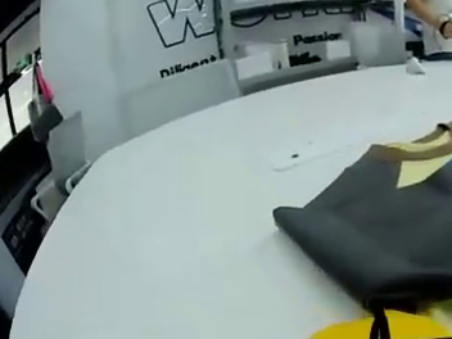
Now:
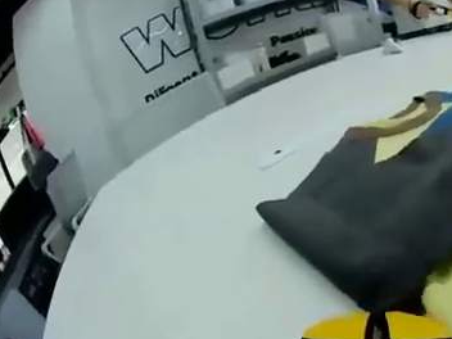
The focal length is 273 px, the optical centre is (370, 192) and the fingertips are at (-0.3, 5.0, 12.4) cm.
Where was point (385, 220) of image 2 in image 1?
[408, 248]
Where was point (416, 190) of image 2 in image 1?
[440, 222]
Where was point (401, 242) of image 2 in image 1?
[424, 275]
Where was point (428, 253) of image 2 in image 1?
[448, 287]
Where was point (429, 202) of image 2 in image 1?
out of view
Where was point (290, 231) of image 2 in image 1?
[310, 246]
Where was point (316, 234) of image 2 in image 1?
[338, 254]
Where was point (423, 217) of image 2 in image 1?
[446, 252]
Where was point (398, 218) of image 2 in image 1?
[422, 248]
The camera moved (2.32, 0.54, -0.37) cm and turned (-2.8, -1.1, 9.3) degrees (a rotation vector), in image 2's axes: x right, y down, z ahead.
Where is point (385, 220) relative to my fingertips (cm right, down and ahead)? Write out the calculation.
Match in image 1: (408, 248)
Lens distortion: small
With the camera's turn undone = (408, 248) rotated by (2.8, 1.1, -9.3) degrees = (420, 227)
Disparity in x = 420 - 385 = 35 px
Pixels from centre = 420 - 370 = 50 px
Depth = (focal length × move right - pixels from centre × move ahead) / disparity = (273 × 2.32 - 50 × (-0.37)) / 35 = (633.36 - (-18.5)) / 35 = 651.86 / 35 = 18.6 cm
Right of the camera = (x - centre x) × depth / focal length = (385 - 370) × 18.6 / 273 = 1.0 cm
Down from the camera = (y - centre y) × depth / focal length = (220 - 192) × 18.6 / 273 = 1.9 cm
Offset = (right, down, depth) - fingertips = (1.0, 1.9, 18.6) - (-0.3, 5.0, 12.4) = (1.3, -3.1, 6.2) cm
Between the fingers? no
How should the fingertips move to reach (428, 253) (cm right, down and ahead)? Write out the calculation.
Match in image 1: (448, 287)
Lens distortion: too large to triangulate
Depth ≈ 14.8 cm
Right of the camera = (x - centre x) × depth / focal length = (428 - 370) × 14.8 / 273 = 3.1 cm
Down from the camera = (y - centre y) × depth / focal length = (253 - 192) × 14.8 / 273 = 3.3 cm
Offset = (right, down, depth) - fingertips = (3.1, 3.3, 14.8) - (-0.3, 5.0, 12.4) = (3.4, -1.7, 2.4) cm
Between the fingers? no
